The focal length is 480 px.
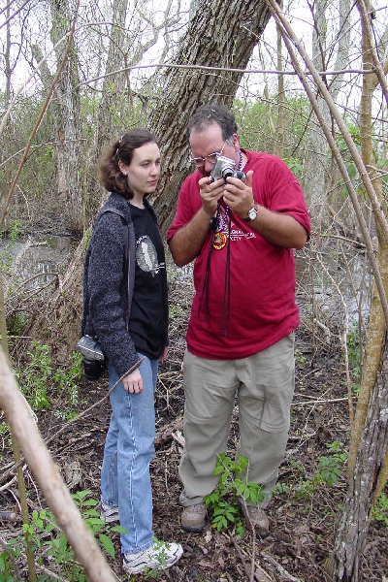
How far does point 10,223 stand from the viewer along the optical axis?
26.2ft

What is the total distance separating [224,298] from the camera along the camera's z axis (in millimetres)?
2145

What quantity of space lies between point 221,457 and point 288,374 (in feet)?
1.82

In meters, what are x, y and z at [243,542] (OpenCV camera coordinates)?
(0.24, 1.19, 2.28)

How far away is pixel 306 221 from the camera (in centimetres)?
208

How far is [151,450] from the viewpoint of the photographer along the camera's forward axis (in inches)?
83.7

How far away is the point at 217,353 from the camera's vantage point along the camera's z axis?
2.23 metres

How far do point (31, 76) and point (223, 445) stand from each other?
193cm

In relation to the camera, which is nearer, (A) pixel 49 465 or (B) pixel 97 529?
(A) pixel 49 465

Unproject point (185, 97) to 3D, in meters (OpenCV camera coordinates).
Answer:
(-0.05, -1.27, 3.16)

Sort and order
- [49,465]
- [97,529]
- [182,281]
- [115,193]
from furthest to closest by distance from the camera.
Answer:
[182,281] > [115,193] > [97,529] > [49,465]

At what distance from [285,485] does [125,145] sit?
6.19 feet

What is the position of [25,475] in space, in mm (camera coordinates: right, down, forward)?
(-896, 984, 2570)

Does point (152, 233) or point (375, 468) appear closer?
point (375, 468)

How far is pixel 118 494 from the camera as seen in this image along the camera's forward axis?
2.11 metres

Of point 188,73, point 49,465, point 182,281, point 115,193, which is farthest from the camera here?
point 182,281

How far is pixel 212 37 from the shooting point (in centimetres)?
301

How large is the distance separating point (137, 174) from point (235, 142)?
484 millimetres

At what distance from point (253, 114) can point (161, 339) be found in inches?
318

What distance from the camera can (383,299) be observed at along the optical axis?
58.7 inches

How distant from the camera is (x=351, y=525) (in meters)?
1.74

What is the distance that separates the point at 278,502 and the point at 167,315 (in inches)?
46.6

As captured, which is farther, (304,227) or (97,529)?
(304,227)
